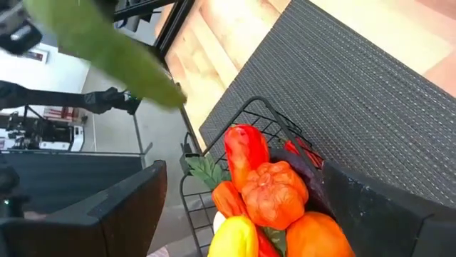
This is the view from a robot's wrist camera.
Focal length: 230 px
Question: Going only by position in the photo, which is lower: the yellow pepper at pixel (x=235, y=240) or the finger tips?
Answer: The yellow pepper at pixel (x=235, y=240).

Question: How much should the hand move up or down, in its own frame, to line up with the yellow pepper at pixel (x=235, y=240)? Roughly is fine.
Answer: 6 in down.

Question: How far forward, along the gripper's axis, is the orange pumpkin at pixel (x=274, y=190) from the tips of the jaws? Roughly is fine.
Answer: 5 in.

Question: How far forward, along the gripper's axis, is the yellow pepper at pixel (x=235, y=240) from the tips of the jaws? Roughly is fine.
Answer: 4 in.

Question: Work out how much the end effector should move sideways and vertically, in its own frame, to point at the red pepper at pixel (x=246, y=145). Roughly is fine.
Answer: 1 in right / 3 in down.

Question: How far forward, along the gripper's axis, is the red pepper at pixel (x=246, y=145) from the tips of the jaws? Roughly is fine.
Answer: 7 in.

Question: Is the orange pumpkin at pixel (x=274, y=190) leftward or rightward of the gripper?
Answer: Right.

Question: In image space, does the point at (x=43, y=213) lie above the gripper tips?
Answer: No.

